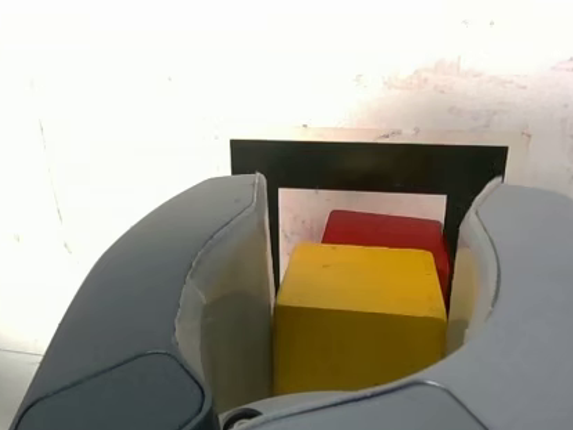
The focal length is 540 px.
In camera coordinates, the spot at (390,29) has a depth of 0.18 metres.
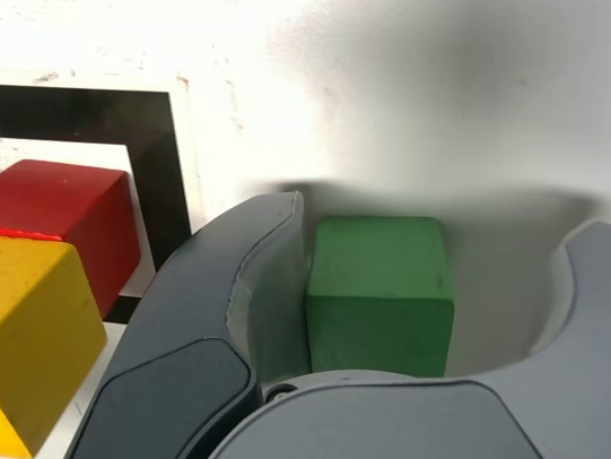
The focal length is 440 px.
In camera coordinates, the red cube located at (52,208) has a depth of 0.13 metres.
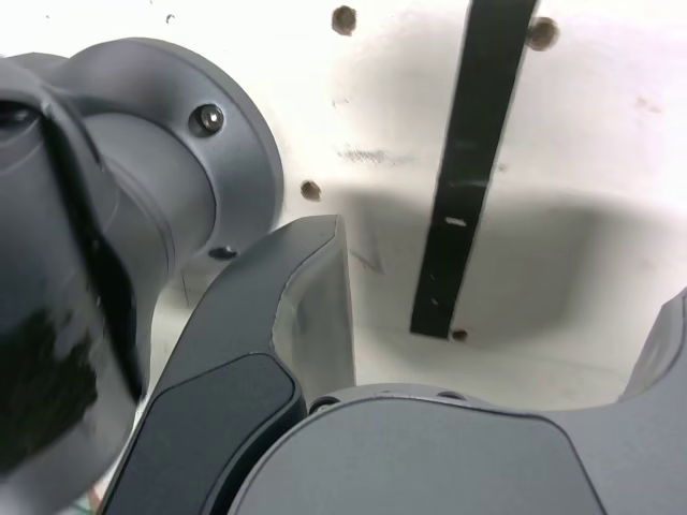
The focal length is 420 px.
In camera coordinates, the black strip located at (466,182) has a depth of 0.16 metres.
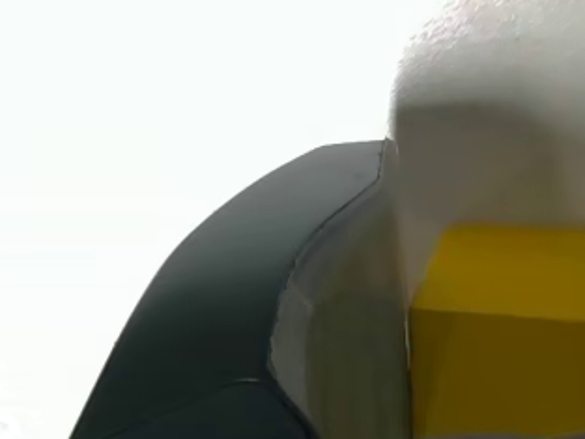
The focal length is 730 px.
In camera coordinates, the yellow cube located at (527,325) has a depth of 0.12 metres.
